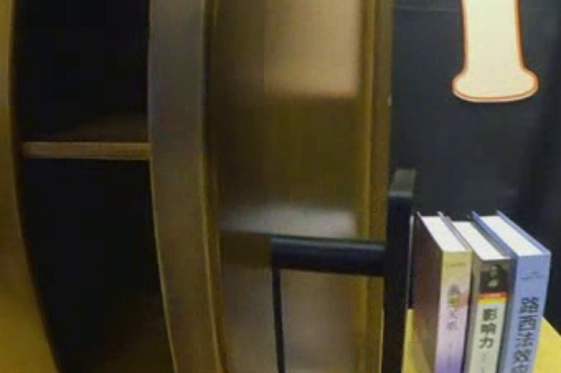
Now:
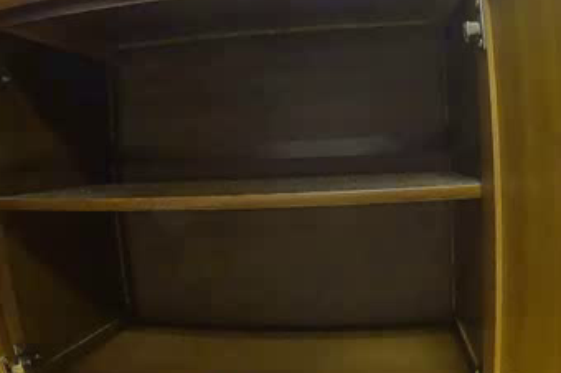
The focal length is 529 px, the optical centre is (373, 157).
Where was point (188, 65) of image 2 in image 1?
out of view
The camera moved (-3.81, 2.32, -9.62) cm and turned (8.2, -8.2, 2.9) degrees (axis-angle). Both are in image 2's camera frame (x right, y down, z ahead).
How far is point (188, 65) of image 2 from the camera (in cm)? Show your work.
In image 1: out of view, so can't triangulate
Estimated depth ≈ 71.8 cm
